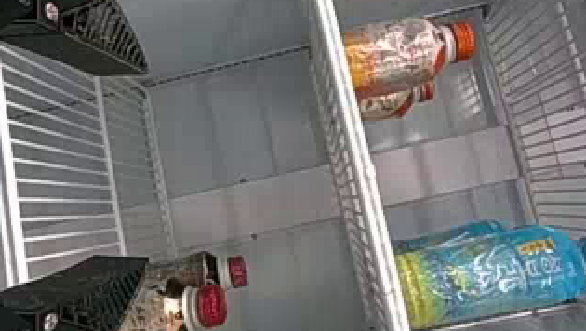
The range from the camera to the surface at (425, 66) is 36.6cm.
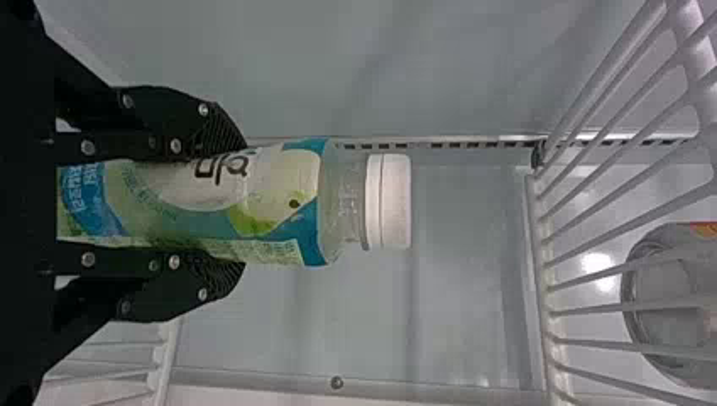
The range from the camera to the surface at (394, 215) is 14.4cm.
